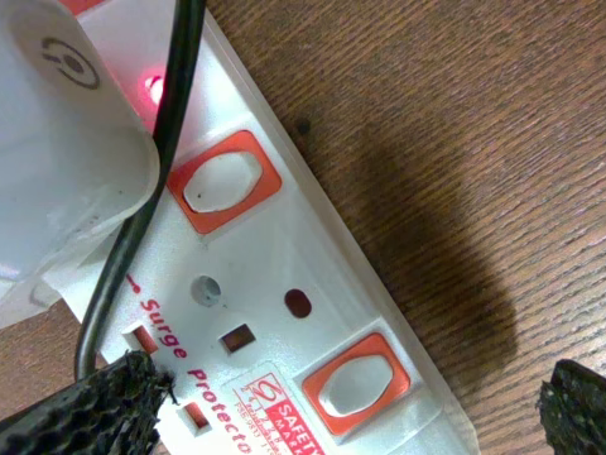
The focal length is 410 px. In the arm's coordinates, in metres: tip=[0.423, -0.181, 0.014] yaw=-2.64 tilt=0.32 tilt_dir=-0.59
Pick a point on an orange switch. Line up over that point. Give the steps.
Orange switch: pixel (354, 378)
Spot straight below the gripper: (355, 376)
Offset right in the picture ≈ 0.000 m
Offset up in the picture ≈ 0.001 m
Picture right, in the arm's axes = (cos(yaw), sin(yaw)) = (cos(-2.64), sin(-2.64)) = (-0.877, -0.481)
Picture up, in the arm's axes = (-sin(yaw), cos(yaw)) = (0.481, -0.877)
Move = offset right × picture right + offset up × picture up = 0.000 × (-0.877, -0.481) + 0.001 × (0.481, -0.877) = (0.000, -0.001) m
Goal = tip + move = (0.423, -0.181) + (0.000, -0.001) = (0.423, -0.182) m
Distance to move = √(0.000² + (-0.001)²) = 0.001 m
Lined up to begin with (within 0.02 m)? 0.001 < 0.02, so yes
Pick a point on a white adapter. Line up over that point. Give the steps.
White adapter: pixel (32, 127)
Spot straight below the gripper: (355, 376)
Offset right in the picture ≈ -0.041 m
Offset up in the picture ≈ 0.053 m
Picture right, in the arm's axes = (cos(yaw), sin(yaw)) = (cos(-2.64), sin(-2.64)) = (-0.877, -0.481)
Picture up, in the arm's axes = (-sin(yaw), cos(yaw)) = (0.481, -0.877)
Move = offset right × picture right + offset up × picture up = -0.041 × (-0.877, -0.481) + 0.053 × (0.481, -0.877) = (0.061, -0.027) m
Goal = tip + move = (0.423, -0.181) + (0.061, -0.027) = (0.484, -0.208) m
Distance to move = √(0.061² + (-0.027)²) = 0.067 m
Lined up to begin with (within 0.02 m)? 0.067 ≥ 0.02, so no
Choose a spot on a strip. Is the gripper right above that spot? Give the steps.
Strip: pixel (272, 291)
Spot straight below the gripper: (355, 376)
Offset right in the picture ≈ -0.018 m
Offset up in the picture ≈ 0.021 m
Picture right, in the arm's axes = (cos(yaw), sin(yaw)) = (cos(-2.64), sin(-2.64)) = (-0.877, -0.481)
Picture up, in the arm's axes = (-sin(yaw), cos(yaw)) = (0.481, -0.877)
Move = offset right × picture right + offset up × picture up = -0.018 × (-0.877, -0.481) + 0.021 × (0.481, -0.877) = (0.026, -0.010) m
Goal = tip + move = (0.423, -0.181) + (0.026, -0.010) = (0.449, -0.191) m
Distance to move = √(0.026² + (-0.010)²) = 0.028 m
Lined up (within 0.02 m)? 0.028 ≥ 0.02, so no
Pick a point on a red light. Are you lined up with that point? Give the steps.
Red light: pixel (152, 87)
Spot straight below the gripper: (355, 376)
Offset right in the picture ≈ -0.044 m
Offset up in the picture ≈ 0.065 m
Picture right, in the arm's axes = (cos(yaw), sin(yaw)) = (cos(-2.64), sin(-2.64)) = (-0.877, -0.481)
Picture up, in the arm's axes = (-sin(yaw), cos(yaw)) = (0.481, -0.877)
Move = offset right × picture right + offset up × picture up = -0.044 × (-0.877, -0.481) + 0.065 × (0.481, -0.877) = (0.070, -0.036) m
Goal = tip + move = (0.423, -0.181) + (0.070, -0.036) = (0.493, -0.217) m
Distance to move = √(0.070² + (-0.036)²) = 0.079 m
Lined up (within 0.02 m)? 0.079 ≥ 0.02, so no
